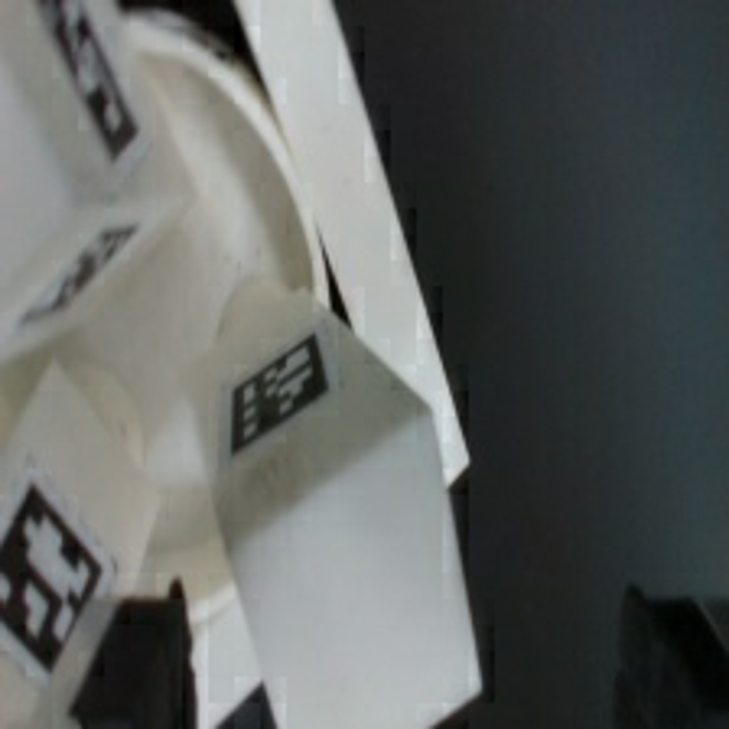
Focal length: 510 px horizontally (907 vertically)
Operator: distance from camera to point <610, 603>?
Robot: 236 mm
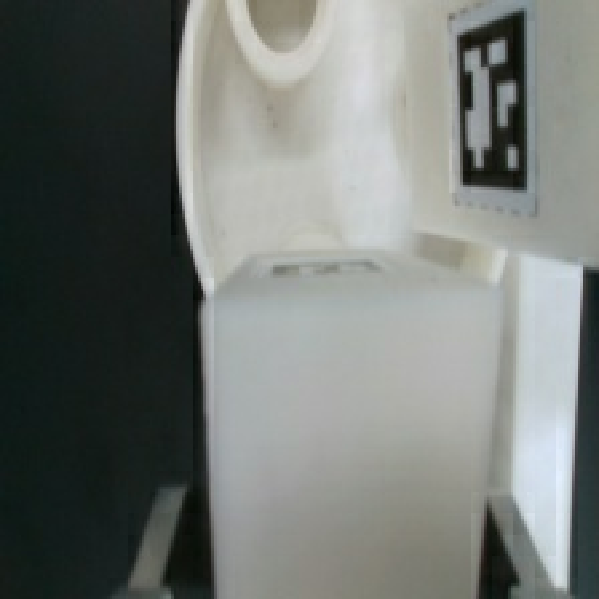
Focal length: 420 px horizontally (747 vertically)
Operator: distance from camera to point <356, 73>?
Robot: 141 mm
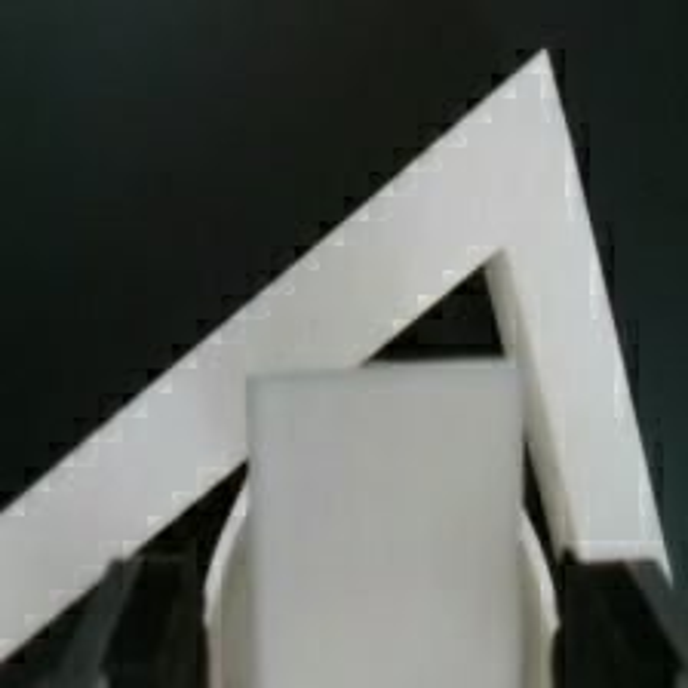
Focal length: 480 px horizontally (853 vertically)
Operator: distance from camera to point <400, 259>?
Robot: 121 mm
